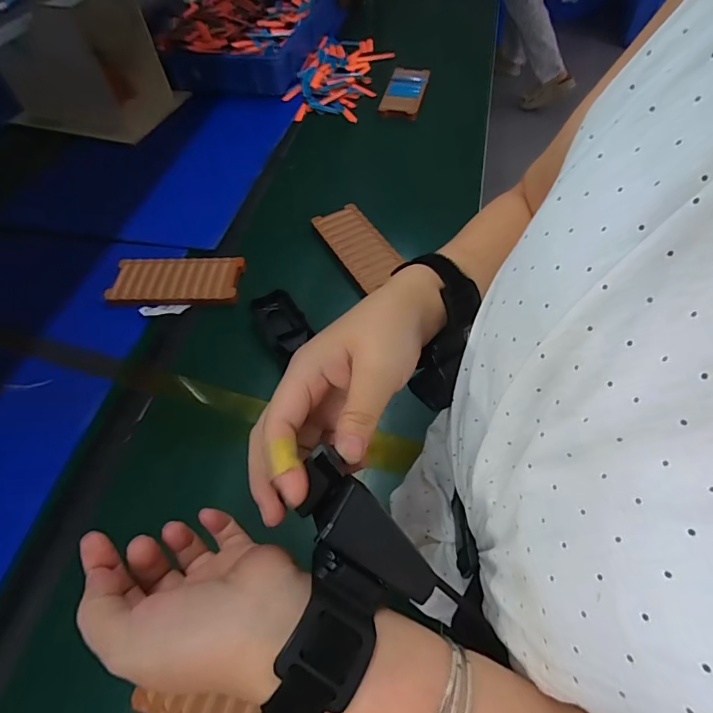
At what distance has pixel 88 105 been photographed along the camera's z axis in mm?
934

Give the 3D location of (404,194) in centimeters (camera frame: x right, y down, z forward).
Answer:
(19.6, -65.7, 177.8)

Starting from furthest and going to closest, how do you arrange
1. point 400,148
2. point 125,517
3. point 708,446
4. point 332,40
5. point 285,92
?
point 400,148, point 332,40, point 285,92, point 125,517, point 708,446

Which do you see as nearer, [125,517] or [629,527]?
[629,527]

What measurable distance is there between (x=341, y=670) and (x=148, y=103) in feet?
3.69

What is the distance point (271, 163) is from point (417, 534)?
0.67 m

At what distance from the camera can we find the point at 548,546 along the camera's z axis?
184 millimetres

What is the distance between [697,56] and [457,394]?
0.20 meters

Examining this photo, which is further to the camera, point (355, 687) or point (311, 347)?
point (311, 347)

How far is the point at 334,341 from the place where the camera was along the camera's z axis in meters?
0.25

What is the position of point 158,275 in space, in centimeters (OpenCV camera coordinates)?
(-27.1, -11.2, 62.4)

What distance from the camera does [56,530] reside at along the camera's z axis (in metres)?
0.48

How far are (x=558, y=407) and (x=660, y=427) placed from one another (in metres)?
0.04

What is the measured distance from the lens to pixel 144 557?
0.25 metres

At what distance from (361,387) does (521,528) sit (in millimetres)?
101

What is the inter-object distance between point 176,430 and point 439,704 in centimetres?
41.1

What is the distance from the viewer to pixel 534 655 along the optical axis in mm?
201

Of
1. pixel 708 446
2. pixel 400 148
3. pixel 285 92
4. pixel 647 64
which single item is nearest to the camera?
pixel 708 446

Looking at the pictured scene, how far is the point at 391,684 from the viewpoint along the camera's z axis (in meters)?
0.20

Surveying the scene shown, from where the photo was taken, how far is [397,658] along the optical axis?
0.20m

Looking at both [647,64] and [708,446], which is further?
[647,64]

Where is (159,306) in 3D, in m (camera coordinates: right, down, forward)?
(-0.261, -0.068, 0.604)

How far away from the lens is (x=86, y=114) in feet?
3.11
